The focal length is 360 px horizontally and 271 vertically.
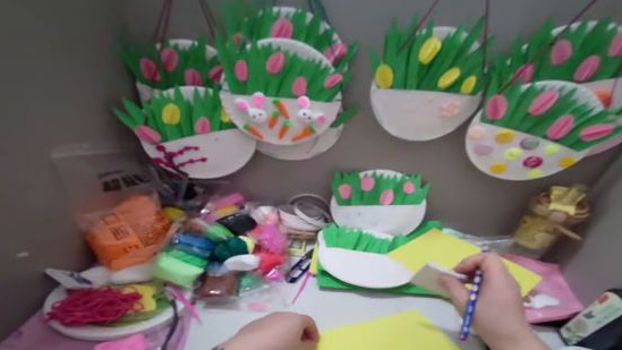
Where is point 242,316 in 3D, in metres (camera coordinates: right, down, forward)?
(-0.096, 0.255, 0.444)

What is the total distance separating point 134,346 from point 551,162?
2.151 ft

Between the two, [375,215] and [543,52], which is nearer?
[543,52]

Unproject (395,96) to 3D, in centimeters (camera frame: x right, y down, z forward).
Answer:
(11.4, -13.1, 53.1)

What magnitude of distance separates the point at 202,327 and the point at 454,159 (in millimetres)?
554

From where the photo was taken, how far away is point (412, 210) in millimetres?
642

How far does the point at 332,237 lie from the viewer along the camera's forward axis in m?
0.602

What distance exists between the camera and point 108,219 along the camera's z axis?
50.1cm

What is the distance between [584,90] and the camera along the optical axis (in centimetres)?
51.4

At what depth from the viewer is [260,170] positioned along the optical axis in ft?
2.301

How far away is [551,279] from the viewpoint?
577 mm

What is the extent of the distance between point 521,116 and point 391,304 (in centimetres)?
40.3

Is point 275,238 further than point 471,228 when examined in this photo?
No

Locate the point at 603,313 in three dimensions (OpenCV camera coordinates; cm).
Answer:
(37.7, 23.0, 39.7)

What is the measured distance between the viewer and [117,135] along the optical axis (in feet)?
2.015

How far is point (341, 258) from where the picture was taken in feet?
1.773

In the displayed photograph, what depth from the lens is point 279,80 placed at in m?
0.571

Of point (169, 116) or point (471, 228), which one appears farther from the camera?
point (471, 228)

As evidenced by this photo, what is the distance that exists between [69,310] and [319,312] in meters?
0.321

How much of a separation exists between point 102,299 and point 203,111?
0.377 metres

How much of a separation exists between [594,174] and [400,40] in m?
0.437
